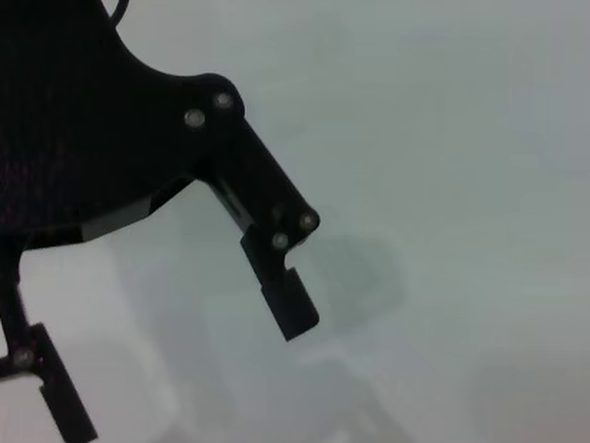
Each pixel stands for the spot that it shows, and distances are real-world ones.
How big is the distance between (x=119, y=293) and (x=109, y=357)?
38mm

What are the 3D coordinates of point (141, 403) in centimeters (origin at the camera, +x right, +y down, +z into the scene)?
(-6.5, 7.8, 37.7)

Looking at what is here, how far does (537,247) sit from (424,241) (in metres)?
0.058

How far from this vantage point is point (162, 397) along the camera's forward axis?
14.91 inches

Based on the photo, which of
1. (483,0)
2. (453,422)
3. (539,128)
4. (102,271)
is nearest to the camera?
(453,422)

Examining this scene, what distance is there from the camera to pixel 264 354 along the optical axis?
0.393 metres

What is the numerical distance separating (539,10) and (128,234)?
1.095 ft

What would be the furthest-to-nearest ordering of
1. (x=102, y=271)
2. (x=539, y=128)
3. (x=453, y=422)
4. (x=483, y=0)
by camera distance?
(x=483, y=0)
(x=539, y=128)
(x=102, y=271)
(x=453, y=422)

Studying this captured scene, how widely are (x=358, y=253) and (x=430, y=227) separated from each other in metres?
0.042

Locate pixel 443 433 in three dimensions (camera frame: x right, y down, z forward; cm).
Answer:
(6.2, 8.9, 36.1)

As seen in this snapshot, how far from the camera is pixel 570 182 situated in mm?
471

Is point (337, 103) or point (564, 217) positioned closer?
point (564, 217)

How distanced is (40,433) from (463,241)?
0.218 m

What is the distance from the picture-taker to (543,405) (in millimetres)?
370

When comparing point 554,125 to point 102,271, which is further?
point 554,125

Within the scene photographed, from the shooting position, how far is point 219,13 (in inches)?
23.71

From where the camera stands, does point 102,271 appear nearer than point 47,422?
No

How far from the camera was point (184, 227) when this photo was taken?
1.487 feet

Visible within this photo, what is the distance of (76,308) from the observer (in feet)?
1.365

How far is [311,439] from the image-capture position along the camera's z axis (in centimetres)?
36.2

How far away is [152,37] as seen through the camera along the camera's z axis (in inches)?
22.87

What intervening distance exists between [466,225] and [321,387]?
12.6 cm

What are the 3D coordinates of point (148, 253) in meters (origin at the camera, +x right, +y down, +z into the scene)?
(-0.073, 0.016, 0.440)
